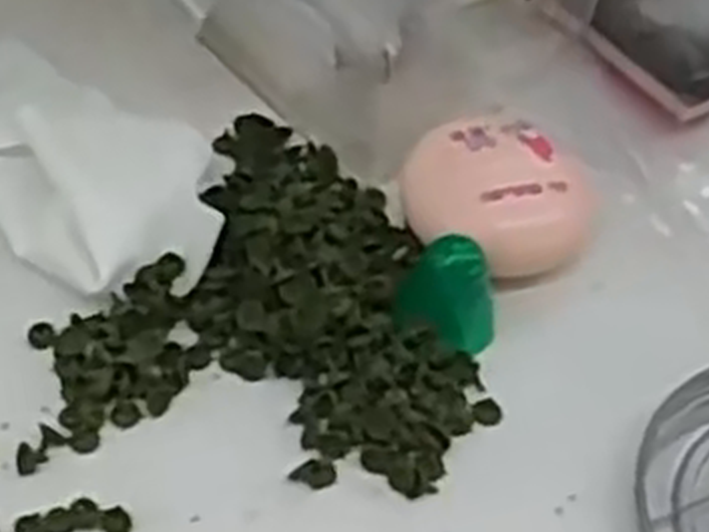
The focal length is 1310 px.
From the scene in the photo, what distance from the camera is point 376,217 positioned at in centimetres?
34.0

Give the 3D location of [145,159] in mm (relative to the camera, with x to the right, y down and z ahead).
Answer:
(-55, -28, 343)

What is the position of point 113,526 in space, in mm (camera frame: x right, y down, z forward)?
(-53, 57, 287)

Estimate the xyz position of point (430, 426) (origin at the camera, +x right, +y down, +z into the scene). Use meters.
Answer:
(0.018, 0.037, 0.305)

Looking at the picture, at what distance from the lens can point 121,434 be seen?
0.996 feet

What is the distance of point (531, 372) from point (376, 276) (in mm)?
44

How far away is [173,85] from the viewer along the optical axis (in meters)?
0.370

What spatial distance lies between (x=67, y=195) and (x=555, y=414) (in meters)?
0.132

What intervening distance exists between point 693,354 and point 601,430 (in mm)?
30

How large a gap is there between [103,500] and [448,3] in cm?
17.4

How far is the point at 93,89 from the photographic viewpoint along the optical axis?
364 mm

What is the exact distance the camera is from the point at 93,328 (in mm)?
315

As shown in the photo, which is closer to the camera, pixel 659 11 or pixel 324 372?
pixel 324 372

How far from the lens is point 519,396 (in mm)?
318

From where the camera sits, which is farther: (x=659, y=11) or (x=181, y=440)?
(x=659, y=11)

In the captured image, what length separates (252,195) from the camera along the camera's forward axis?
33.6cm

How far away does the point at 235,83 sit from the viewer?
372mm

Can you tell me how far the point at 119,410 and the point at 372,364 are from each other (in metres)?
0.060

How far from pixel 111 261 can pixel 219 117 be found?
6.4 centimetres

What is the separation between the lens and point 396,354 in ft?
1.025
